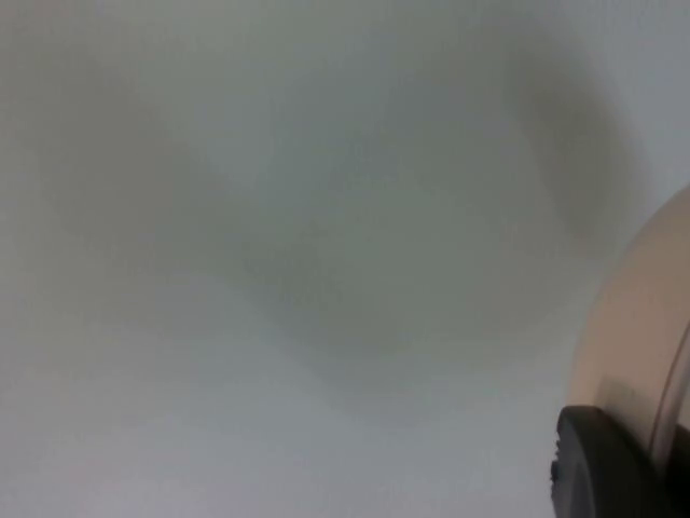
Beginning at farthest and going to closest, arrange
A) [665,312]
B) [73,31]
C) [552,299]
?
[552,299]
[73,31]
[665,312]

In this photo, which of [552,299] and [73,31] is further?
[552,299]

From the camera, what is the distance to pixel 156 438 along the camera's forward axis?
262 millimetres

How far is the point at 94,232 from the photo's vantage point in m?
0.249

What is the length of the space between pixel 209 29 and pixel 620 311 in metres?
0.183

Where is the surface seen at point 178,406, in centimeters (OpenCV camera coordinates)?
(-6.7, 5.3, 26.1)

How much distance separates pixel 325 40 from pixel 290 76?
0.018m

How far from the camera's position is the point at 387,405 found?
268 mm

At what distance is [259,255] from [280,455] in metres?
0.082

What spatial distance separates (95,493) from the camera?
10.38 inches

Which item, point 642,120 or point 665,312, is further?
point 642,120

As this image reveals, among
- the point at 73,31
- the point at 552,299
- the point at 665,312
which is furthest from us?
the point at 552,299

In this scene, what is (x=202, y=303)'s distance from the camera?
25.6 cm

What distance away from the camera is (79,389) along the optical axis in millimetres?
257

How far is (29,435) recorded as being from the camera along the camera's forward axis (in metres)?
0.258

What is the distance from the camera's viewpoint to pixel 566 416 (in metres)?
0.115

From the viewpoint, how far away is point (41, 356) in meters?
0.254

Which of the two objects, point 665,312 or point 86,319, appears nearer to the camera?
point 665,312

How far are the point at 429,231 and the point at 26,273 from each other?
0.501 feet

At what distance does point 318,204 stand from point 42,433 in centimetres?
13.9

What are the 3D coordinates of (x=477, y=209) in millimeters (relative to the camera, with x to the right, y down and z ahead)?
(50, -24, 258)

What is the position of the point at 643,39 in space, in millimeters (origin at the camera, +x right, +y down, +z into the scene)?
(112, -88, 254)

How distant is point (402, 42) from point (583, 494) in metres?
0.189
